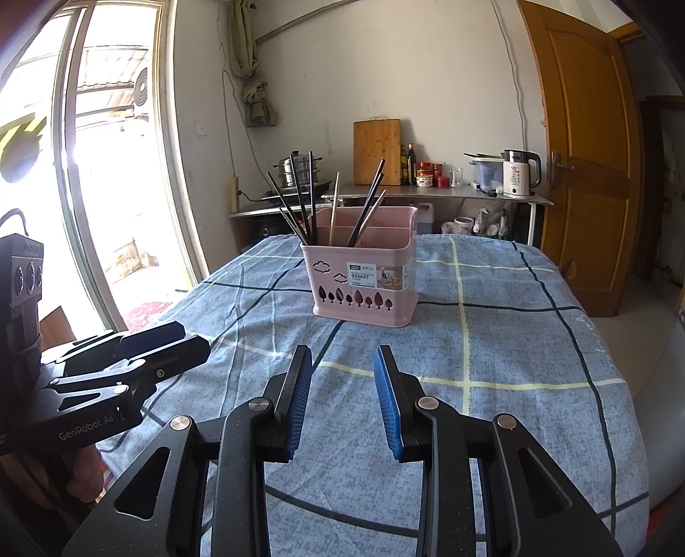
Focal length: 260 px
- Find the real distance, not the image one, between point (x=322, y=296) and point (x=445, y=455). Report lengths in centimeters.
- 32.9 cm
- What is the distance between the camera and point (x=264, y=161)? Report lengths in centimeters.
- 172.0 cm
- Measure the straight-line distance from point (x=479, y=277) to point (x=264, y=161). Report lengths in centimeters.
- 177.3 cm
- I need to know which is nearer the camera, point (x=445, y=455) or point (x=180, y=359).
- point (x=445, y=455)
- Estimate the camera's range to point (x=336, y=426). Report lengths in centimeters.
- 21.7 cm
- please estimate depth for point (x=178, y=232)
Report lengths in centimeters.
- 129.5 cm
